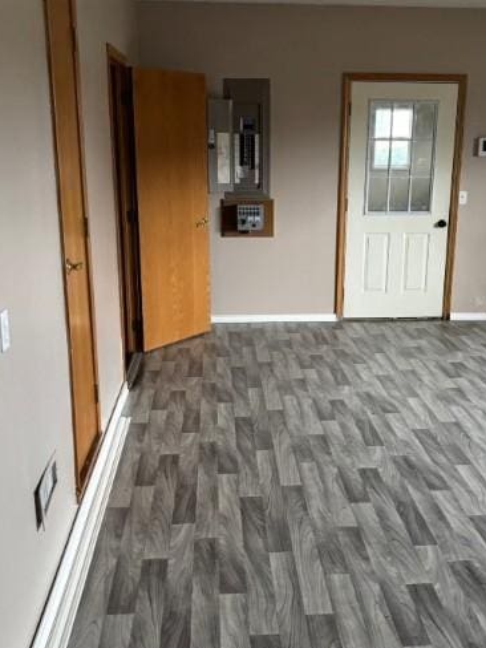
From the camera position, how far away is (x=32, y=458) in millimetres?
2300

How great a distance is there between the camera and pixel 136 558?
2775mm

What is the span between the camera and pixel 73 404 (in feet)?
9.65

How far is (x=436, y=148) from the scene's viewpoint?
5.82 m

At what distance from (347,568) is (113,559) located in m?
0.92

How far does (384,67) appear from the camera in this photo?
18.5 feet

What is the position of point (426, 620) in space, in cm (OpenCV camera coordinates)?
(64, 102, 236)

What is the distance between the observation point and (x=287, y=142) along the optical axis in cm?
579

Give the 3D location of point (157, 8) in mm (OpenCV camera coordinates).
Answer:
(-674, -2504, 5515)

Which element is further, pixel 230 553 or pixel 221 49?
pixel 221 49

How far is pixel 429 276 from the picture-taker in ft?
20.1

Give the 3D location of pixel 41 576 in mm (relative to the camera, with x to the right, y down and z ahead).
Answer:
(-673, 850, 2382)

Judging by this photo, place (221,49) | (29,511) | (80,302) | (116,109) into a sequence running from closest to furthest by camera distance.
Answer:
(29,511), (80,302), (116,109), (221,49)

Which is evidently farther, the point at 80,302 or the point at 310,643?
the point at 80,302

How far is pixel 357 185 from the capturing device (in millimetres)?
5899

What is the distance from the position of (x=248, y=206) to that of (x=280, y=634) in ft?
13.3

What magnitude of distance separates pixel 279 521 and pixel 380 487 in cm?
56

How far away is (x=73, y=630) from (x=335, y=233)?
168 inches

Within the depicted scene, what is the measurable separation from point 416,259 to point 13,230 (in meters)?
4.54

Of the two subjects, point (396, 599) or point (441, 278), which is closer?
point (396, 599)

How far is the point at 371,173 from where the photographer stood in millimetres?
5883

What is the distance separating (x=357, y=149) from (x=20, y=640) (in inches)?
186

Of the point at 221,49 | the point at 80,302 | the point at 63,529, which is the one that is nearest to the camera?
the point at 63,529
